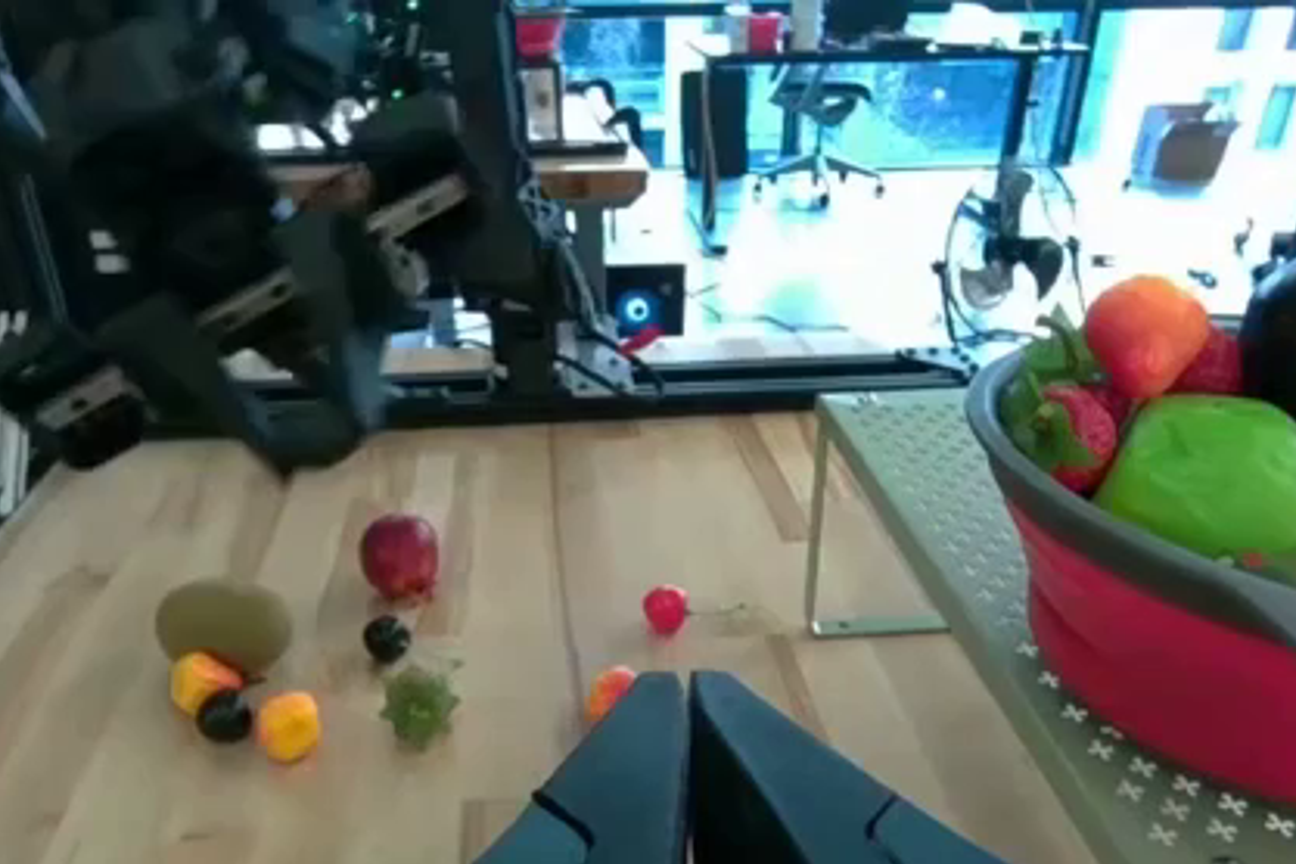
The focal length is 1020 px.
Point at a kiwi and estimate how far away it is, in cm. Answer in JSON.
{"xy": [225, 620], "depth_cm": 51.1}
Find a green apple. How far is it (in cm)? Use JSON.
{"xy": [1226, 480], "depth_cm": 25.5}
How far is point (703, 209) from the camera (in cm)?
356.7
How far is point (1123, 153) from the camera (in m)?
3.536
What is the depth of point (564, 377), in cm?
82.1
